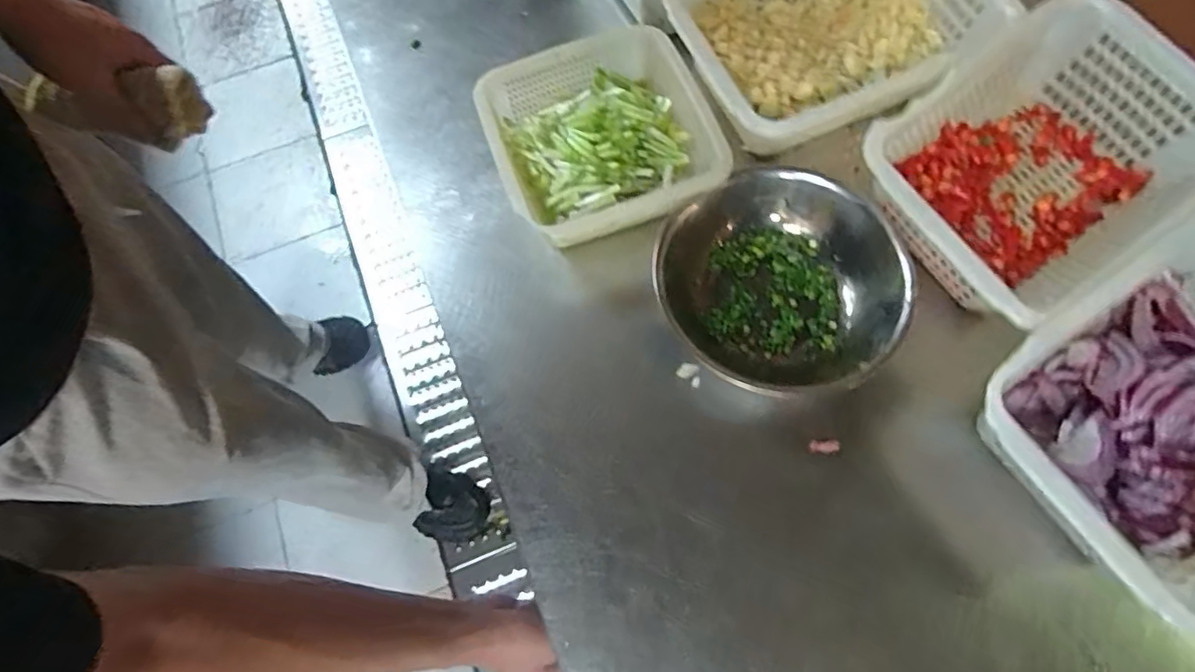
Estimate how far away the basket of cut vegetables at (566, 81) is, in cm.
50.0
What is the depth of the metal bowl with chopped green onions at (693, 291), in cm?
45.5
